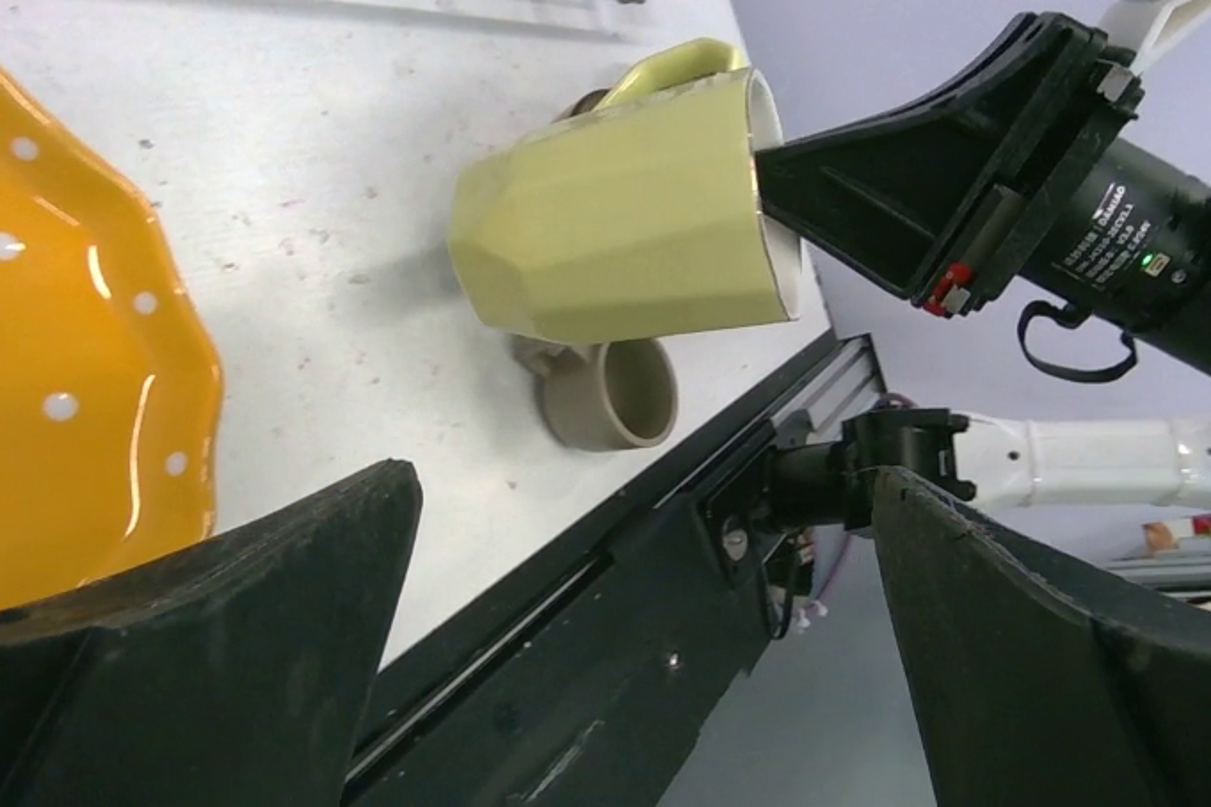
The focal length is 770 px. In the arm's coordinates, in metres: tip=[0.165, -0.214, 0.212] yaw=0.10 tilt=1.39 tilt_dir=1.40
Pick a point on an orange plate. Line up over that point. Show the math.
Orange plate: pixel (68, 361)
Where the gripper would land: (165, 555)
Error right in the image ≈ -0.055 m
Error up in the image ≈ 0.042 m
Image right, in the arm's axes = (cos(yaw), sin(yaw)) = (cos(0.10), sin(0.10)) = (0.995, 0.100)
Image up, in the arm's axes = (-sin(yaw), cos(yaw)) = (-0.100, 0.995)
Move = error right × image right + error up × image up = -0.055 × (0.995, 0.100) + 0.042 × (-0.100, 0.995) = (-0.059, 0.036) m
Target = tip + move = (0.165, -0.214) + (-0.059, 0.036) = (0.106, -0.178) m
Distance to move = √((-0.059)² + 0.036²) = 0.069 m
Lined up before moving (within 0.02 m)? 0.069 ≥ 0.02, so no
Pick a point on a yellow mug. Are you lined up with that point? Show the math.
Yellow mug: pixel (619, 246)
Where the gripper would land: (165, 555)
Error right in the image ≈ 0.042 m
Error up in the image ≈ 0.088 m
Image right, in the arm's axes = (cos(yaw), sin(yaw)) = (cos(0.10), sin(0.10)) = (0.995, 0.100)
Image up, in the arm's axes = (-sin(yaw), cos(yaw)) = (-0.100, 0.995)
Move = error right × image right + error up × image up = 0.042 × (0.995, 0.100) + 0.088 × (-0.100, 0.995) = (0.033, 0.092) m
Target = tip + move = (0.165, -0.214) + (0.033, 0.092) = (0.198, -0.122) m
Distance to move = √(0.033² + 0.092²) = 0.098 m
Lined up (within 0.02 m)? 0.098 ≥ 0.02, so no
